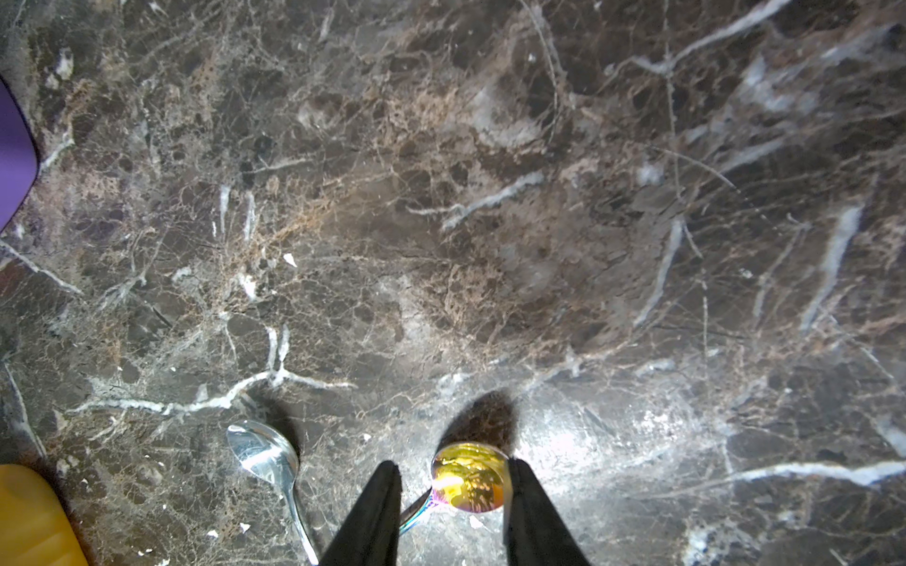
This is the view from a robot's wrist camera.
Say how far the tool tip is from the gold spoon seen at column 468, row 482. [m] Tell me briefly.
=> 0.06 m away.
